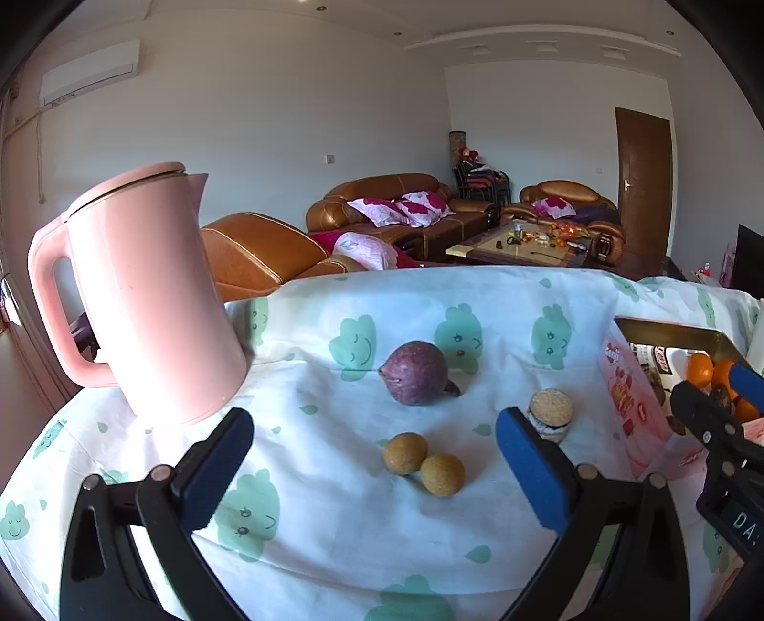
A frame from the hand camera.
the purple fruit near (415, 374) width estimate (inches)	1.8
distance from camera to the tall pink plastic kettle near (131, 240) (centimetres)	14.6
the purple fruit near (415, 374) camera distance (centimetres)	19.5
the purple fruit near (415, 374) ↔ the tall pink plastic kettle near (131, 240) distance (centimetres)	22.4
